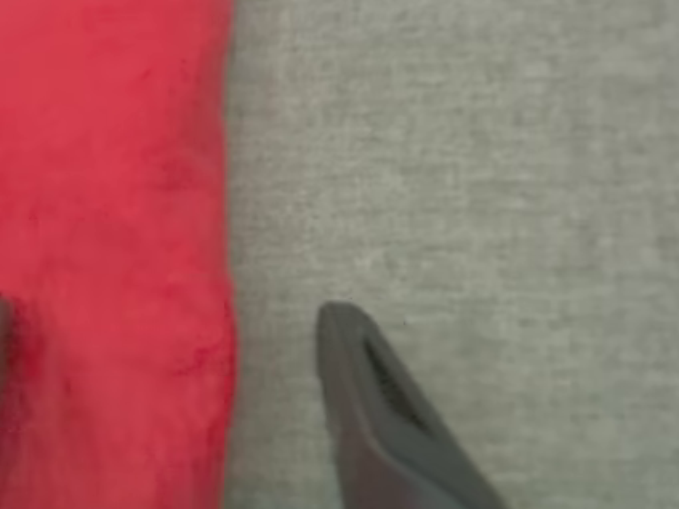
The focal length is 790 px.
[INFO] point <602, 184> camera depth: 122 millimeters
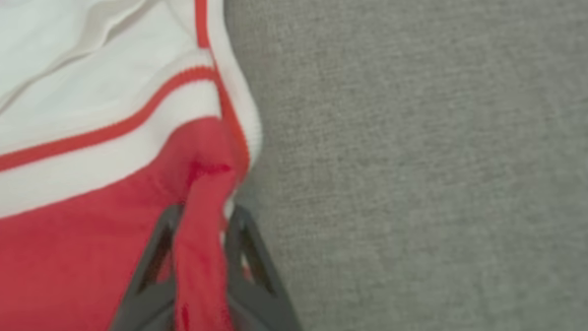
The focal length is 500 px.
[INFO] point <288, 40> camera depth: 154 millimeters
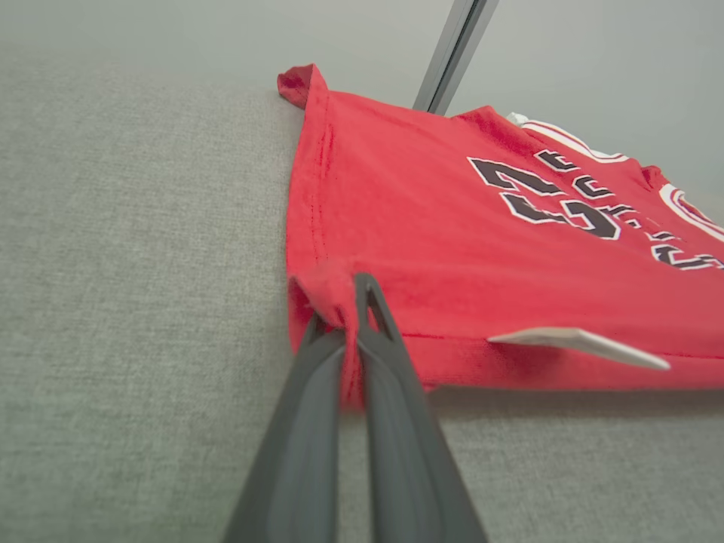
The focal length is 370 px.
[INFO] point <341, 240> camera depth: 165 millimeters
